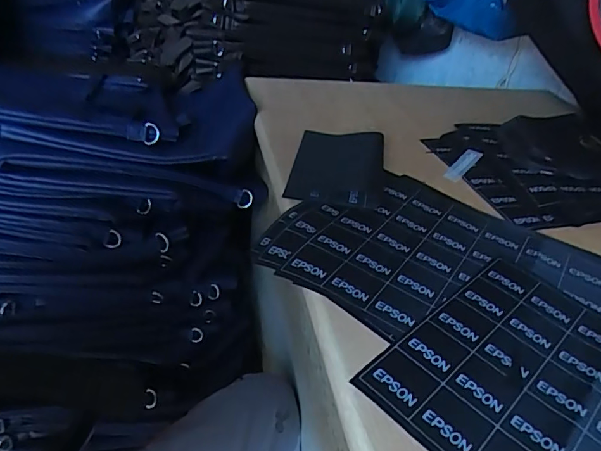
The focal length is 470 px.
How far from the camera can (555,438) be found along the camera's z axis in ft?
0.924

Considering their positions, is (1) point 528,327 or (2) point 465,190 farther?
(2) point 465,190

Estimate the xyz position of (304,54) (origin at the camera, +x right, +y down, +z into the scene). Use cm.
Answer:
(0.9, -37.1, 101.1)

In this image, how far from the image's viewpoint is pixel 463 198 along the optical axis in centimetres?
51.1

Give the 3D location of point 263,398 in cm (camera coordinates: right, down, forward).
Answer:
(-4.3, 20.4, 55.3)

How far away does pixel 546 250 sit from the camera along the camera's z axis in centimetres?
44.6

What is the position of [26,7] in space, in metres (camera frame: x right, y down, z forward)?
(-0.660, -0.526, 1.158)

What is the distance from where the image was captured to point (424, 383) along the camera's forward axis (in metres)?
0.307

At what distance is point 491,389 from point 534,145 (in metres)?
0.380

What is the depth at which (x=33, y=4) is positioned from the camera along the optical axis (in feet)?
3.801

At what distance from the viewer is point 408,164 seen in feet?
1.882

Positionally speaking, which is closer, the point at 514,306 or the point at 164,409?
the point at 514,306

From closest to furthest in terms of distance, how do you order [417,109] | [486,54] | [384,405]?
[384,405], [417,109], [486,54]

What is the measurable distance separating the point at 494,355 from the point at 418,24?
3.379 feet

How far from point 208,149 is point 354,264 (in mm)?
314

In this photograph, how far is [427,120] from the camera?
0.646 metres

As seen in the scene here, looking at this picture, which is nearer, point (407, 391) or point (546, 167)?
point (407, 391)

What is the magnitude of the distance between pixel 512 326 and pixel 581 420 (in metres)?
0.081

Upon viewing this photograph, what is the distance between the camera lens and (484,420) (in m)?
0.289

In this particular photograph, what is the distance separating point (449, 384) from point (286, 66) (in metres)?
0.790

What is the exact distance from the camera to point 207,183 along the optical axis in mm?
645

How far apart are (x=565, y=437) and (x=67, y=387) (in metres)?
0.647

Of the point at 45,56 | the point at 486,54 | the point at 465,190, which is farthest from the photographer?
the point at 45,56
